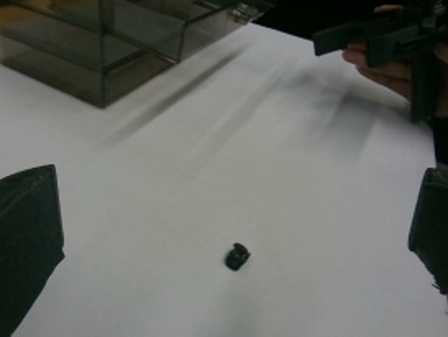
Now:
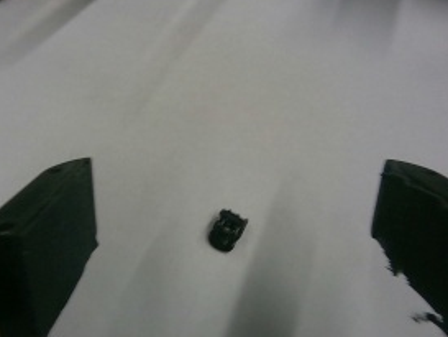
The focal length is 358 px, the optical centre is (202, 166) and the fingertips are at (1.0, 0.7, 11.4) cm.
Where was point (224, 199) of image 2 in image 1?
[238, 238]
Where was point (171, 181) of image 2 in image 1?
[204, 225]
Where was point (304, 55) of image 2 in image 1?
[298, 159]
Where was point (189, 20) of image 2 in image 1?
[223, 131]
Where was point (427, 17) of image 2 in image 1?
[391, 141]
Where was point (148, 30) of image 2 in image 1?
[195, 135]
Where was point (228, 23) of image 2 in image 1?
[249, 135]
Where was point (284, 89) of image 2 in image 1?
[283, 179]
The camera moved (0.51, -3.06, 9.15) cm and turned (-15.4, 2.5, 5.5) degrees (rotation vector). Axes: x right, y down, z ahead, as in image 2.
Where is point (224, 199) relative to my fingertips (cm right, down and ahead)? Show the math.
Match in image 1: (238, 238)
Lens distortion: small
Without the rotation = (238, 238) rotated by (15.4, -2.5, -5.5) degrees = (224, 138)
Disparity in y = 138 - 199 = -61 px
Pixels from centre = 138 - 166 = -28 px
Depth = (focal length * move down - pixels from centre * move ahead) / disparity = (358 * (-3.06) - (-28) * 9.15) / (-61) = (-1095.48 - (-256.2)) / (-61) = -839.28 / (-61) = 13.8 cm
Right of the camera = (x - centre x) * depth / focal length = (224 - 202) * 13.8 / 358 = 0.8 cm
Down from the camera = (y - centre y) * depth / focal length = (199 - 166) * 13.8 / 358 = 1.3 cm
Offset = (right, down, depth) - fingertips = (0.8, 1.3, 13.8) - (1.0, 0.7, 11.4) = (-0.2, 0.6, 2.4) cm
Would the fingertips close on that exact spot? no
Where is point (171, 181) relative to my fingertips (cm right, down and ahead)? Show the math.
Match in image 1: (204, 225)
Lens distortion: small
Without the rotation = (204, 225) rotated by (15.4, -2.5, -5.5) degrees = (189, 129)
Disparity in y = 129 - 181 = -52 px
Pixels from centre = 129 - 166 = -37 px
Depth = (focal length * move down - pixels from centre * move ahead) / disparity = (358 * (-3.06) - (-37) * 9.15) / (-52) = (-1095.48 - (-338.55)) / (-52) = -756.93 / (-52) = 14.6 cm
Right of the camera = (x - centre x) * depth / focal length = (171 - 202) * 14.6 / 358 = -1.3 cm
Down from the camera = (y - centre y) * depth / focal length = (181 - 166) * 14.6 / 358 = 0.6 cm
Offset = (right, down, depth) - fingertips = (-1.3, 0.6, 14.6) - (1.0, 0.7, 11.4) = (-2.3, -0.1, 3.2) cm
Would the fingertips close on that exact spot? no
